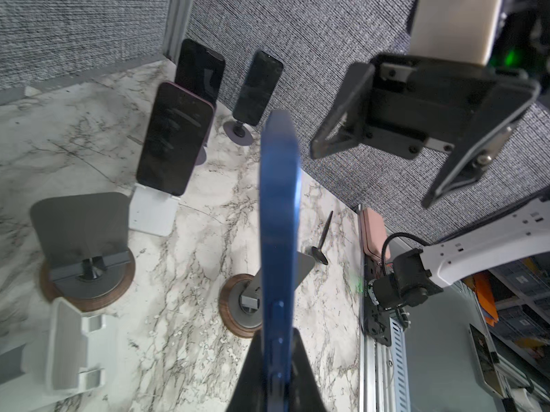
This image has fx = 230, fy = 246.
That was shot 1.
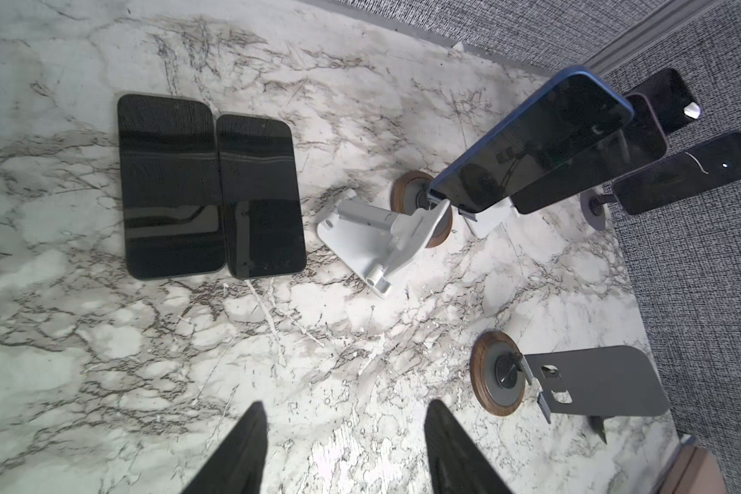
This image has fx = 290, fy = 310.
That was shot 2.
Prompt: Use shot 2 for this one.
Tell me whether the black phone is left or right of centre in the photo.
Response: Left

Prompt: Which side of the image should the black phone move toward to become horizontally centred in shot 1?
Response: Right

